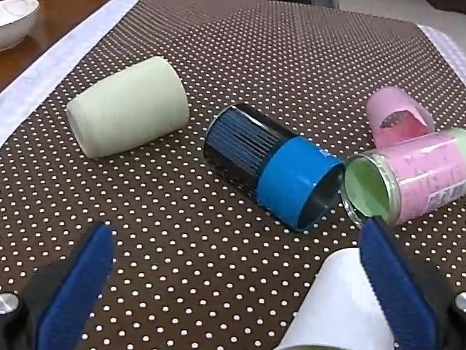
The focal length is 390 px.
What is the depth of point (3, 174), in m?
0.329
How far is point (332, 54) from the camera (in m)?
0.585
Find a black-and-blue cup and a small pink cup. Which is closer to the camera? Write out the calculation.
Black-and-blue cup: at (285, 172), depth ≈ 28.0 cm
Small pink cup: at (396, 118), depth ≈ 35.7 cm
Compare the depths: 28.0 < 35.7
Answer: black-and-blue cup
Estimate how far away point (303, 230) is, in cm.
30.4
